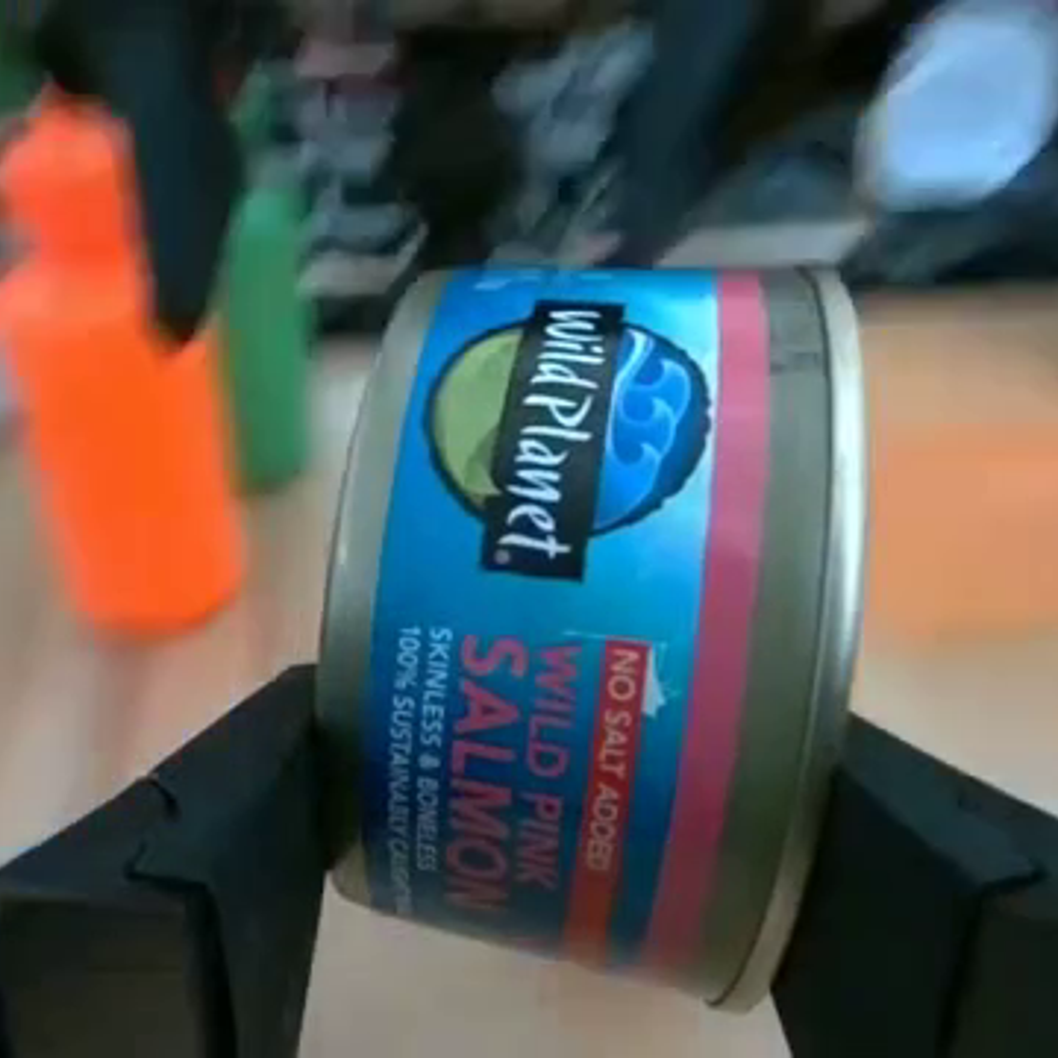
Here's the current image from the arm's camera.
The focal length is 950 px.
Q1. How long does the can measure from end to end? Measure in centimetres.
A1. Probably 7 centimetres.

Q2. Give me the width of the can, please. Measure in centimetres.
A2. Around 4 centimetres, I'd say.

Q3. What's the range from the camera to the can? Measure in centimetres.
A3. Its depth is about 8 centimetres.

